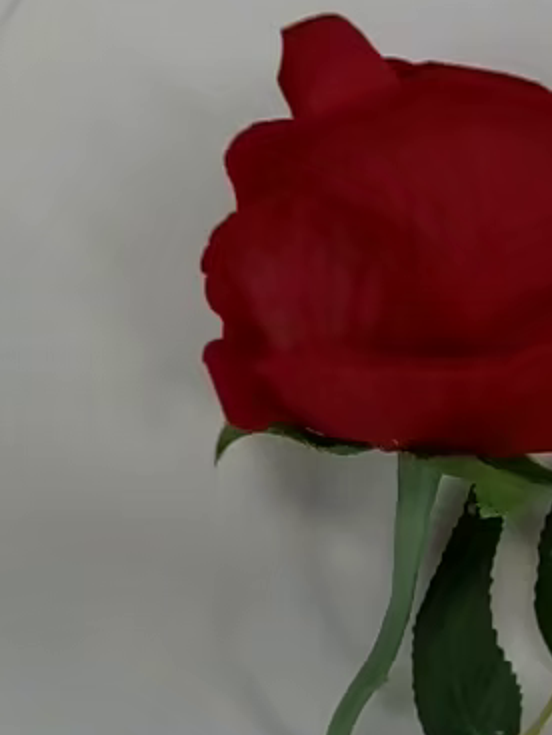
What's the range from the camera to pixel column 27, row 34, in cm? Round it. Roughly 17 cm from the viewpoint.
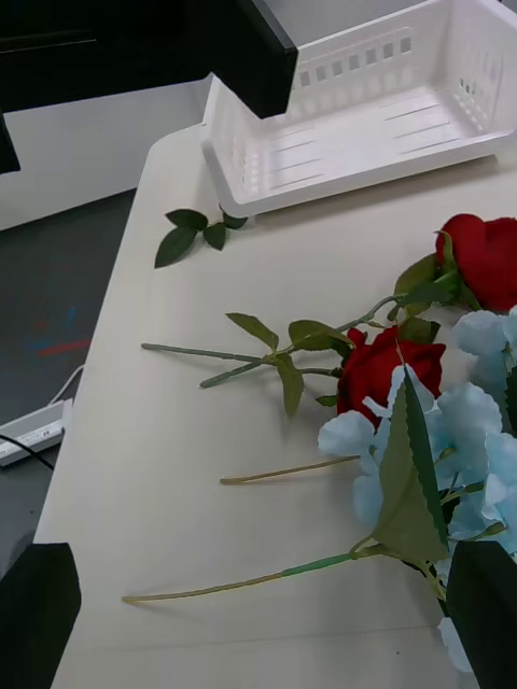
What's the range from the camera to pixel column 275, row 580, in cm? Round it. Roughly 29 cm from the viewpoint.
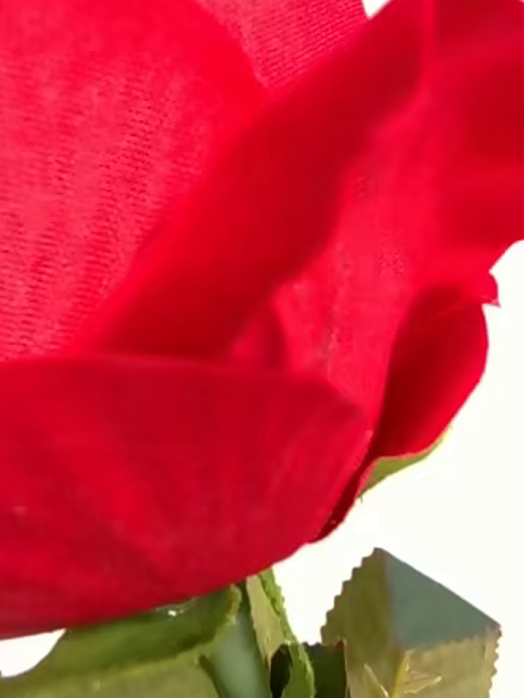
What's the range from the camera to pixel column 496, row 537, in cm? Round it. Roughly 16 cm from the viewpoint.
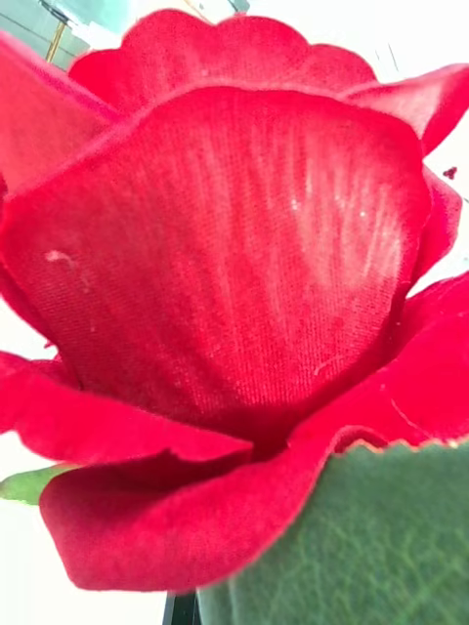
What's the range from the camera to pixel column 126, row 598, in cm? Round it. Roughly 41 cm from the viewpoint.
